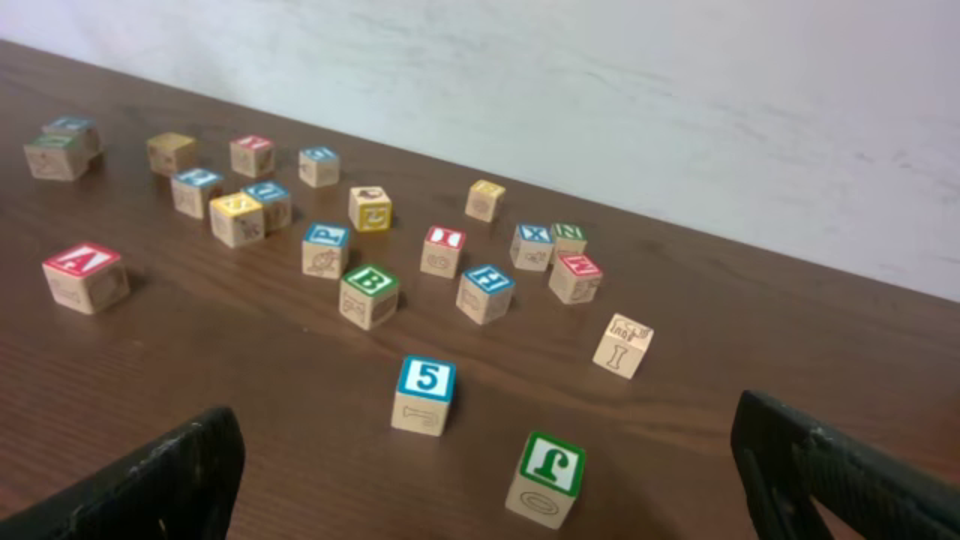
In this image, the depth of the red-edged block seen at x=444, y=240 is roughly 16 in.
Lining my fingers up with the red-edged block seen at x=444, y=240 takes a sideways move of 1 in to the left.
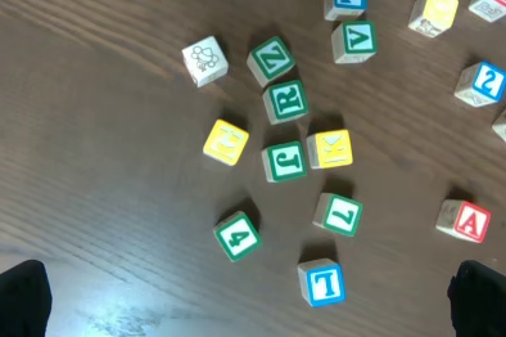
In this image, the depth of the red-edged block seen at x=462, y=223 is roughly 14 in.
Lining my fingers up with the red-edged block seen at x=462, y=223 takes a sideways move of 8 in to the right.
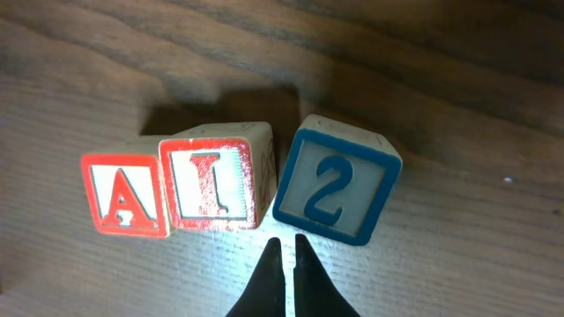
In this image, the depth of the red-faced block seen at x=120, y=167 is roughly 4 in.
Lining my fingers up with the red-faced block seen at x=120, y=167 takes a sideways move of 2 in to the left.
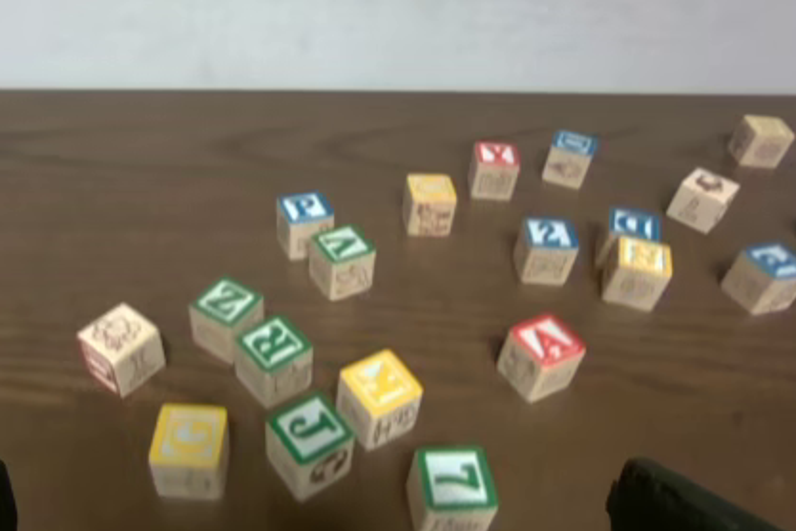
In this image, the depth of the yellow cube seen at x=377, y=388 is roughly 12 in.
Lining my fingers up with the red-edged block seen at x=543, y=352 takes a sideways move of 5 in to the right.
